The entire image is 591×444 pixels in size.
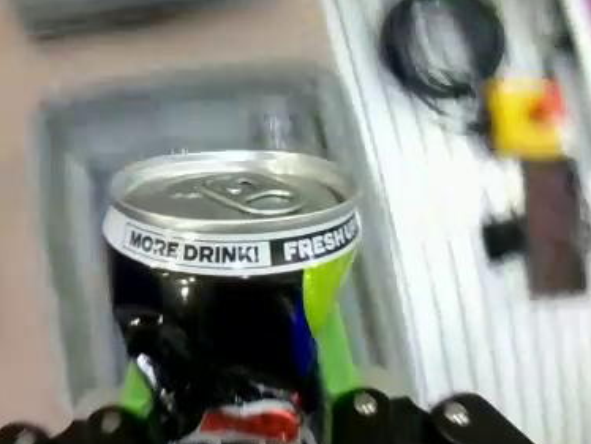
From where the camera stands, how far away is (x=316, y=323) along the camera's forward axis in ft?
0.369

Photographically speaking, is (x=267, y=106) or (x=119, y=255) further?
(x=267, y=106)

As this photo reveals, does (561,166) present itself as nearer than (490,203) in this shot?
Yes

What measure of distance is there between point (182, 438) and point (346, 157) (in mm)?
311

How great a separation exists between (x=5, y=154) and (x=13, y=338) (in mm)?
150

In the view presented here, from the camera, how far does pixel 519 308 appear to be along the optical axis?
2.079ft

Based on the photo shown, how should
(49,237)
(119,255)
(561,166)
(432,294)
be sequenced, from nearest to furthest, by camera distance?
(119,255) < (49,237) < (561,166) < (432,294)

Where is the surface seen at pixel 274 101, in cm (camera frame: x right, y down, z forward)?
(-1.5, -9.1, 42.7)

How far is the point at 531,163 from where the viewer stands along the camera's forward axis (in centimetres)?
57.4

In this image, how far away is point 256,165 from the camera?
123 mm

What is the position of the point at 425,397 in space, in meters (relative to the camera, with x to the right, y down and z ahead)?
(0.146, 0.193, 0.604)

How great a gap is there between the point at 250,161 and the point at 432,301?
0.530 meters

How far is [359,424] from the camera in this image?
0.334 feet

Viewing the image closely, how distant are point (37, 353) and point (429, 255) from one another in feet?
1.361

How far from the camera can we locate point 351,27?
25.08 inches

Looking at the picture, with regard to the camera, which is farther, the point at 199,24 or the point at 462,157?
the point at 462,157

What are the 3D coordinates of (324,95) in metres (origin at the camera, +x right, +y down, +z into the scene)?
(0.022, -0.091, 0.407)

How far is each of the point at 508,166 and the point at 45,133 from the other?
1.705ft

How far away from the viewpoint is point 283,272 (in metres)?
0.103

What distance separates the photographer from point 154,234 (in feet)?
0.336

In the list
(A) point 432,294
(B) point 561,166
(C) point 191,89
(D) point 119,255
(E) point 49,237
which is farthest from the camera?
(A) point 432,294

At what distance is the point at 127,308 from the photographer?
106 millimetres

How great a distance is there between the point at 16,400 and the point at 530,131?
569 millimetres
